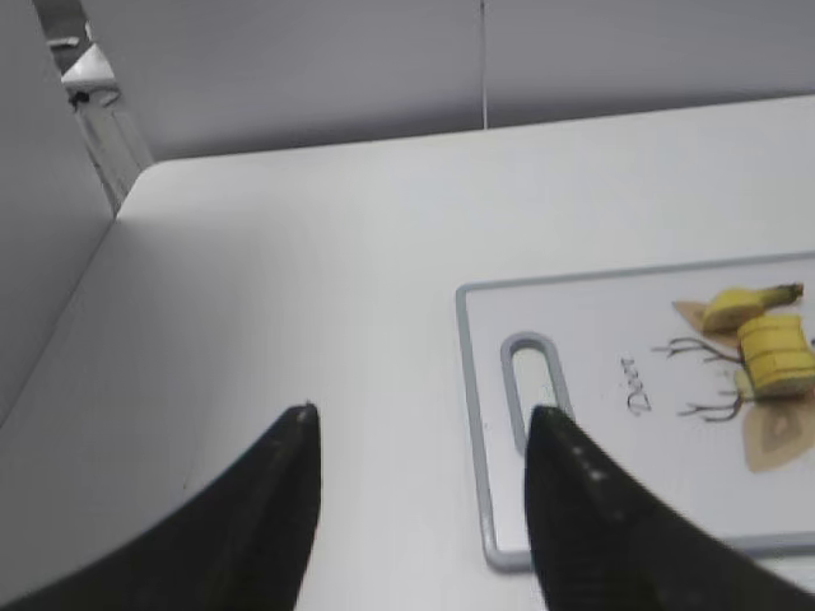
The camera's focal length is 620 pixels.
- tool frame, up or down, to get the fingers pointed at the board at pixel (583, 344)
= down
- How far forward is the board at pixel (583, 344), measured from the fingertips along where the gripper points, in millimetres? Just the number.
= 303
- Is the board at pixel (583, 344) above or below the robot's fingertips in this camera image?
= above
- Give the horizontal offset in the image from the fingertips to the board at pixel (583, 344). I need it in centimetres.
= right: 11.8
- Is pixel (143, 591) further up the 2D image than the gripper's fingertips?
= no
